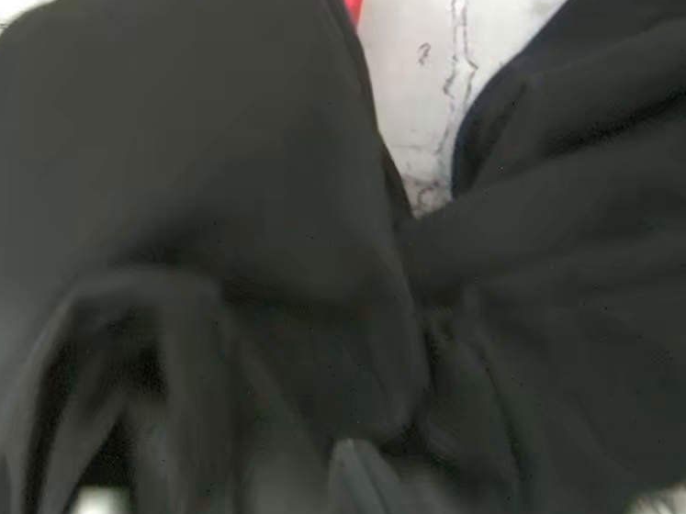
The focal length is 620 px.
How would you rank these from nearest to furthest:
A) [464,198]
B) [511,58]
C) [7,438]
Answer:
[7,438], [464,198], [511,58]

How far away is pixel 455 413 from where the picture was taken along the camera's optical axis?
150 mm

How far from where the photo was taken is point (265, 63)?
15.7 cm

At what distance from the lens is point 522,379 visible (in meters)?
0.15

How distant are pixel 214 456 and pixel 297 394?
2.6cm

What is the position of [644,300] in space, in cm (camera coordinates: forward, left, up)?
(15.6, -6.0, -0.6)

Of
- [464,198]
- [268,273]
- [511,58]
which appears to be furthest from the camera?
[511,58]

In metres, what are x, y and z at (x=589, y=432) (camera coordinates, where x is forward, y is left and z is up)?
(0.150, -0.046, -0.031)

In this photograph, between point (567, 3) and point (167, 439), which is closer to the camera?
point (167, 439)

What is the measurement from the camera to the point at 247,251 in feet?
0.49

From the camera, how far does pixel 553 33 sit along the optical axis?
7.30 inches

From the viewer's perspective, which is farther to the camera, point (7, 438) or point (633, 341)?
point (633, 341)

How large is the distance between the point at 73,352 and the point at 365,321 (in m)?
0.07

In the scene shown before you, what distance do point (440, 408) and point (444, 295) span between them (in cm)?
2.5

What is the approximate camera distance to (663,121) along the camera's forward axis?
168 millimetres

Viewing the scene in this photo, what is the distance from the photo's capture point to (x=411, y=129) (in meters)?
0.20

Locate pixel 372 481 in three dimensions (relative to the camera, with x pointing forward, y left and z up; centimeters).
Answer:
(9.4, -0.3, -2.8)

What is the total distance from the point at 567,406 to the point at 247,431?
66mm

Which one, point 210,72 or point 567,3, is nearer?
point 210,72

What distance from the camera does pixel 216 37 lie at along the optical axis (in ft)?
0.52

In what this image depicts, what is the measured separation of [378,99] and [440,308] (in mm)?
74

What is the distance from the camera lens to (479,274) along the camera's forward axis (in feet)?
0.54
